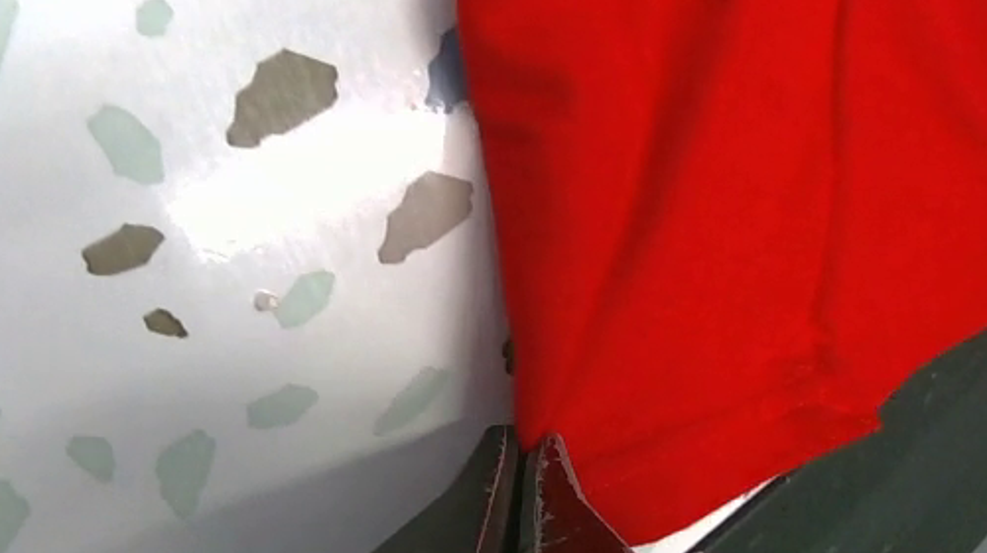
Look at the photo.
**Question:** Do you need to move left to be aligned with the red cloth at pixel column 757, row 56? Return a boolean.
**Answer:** false

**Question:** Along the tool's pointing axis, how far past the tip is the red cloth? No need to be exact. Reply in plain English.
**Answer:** The along-axis distance from the fingertips to the red cloth works out to 3 inches.

